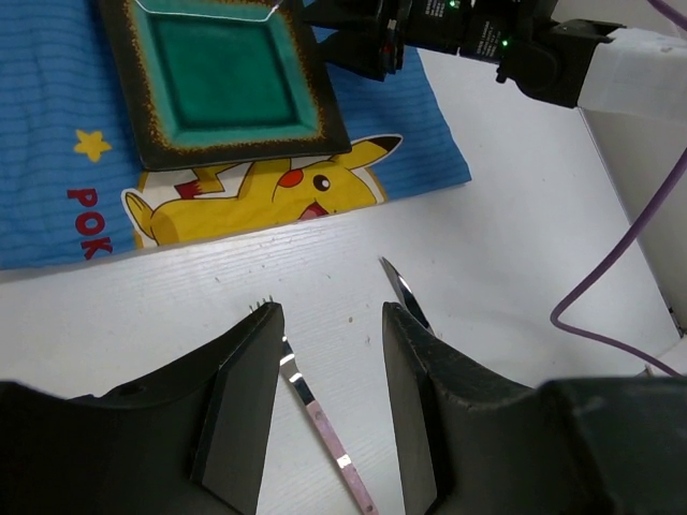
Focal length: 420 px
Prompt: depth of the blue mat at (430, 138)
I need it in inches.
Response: The range from the camera to the blue mat at (430, 138) is 20.6in.

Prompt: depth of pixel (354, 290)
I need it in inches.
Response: The range from the camera to pixel (354, 290) is 16.4in.

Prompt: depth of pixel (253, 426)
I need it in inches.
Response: The range from the camera to pixel (253, 426) is 4.1in.

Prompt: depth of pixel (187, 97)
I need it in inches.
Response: The range from the camera to pixel (187, 97) is 15.0in.

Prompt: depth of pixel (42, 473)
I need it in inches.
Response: The range from the camera to pixel (42, 473) is 1.5in.

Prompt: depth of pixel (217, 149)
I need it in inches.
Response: The range from the camera to pixel (217, 149) is 14.7in.

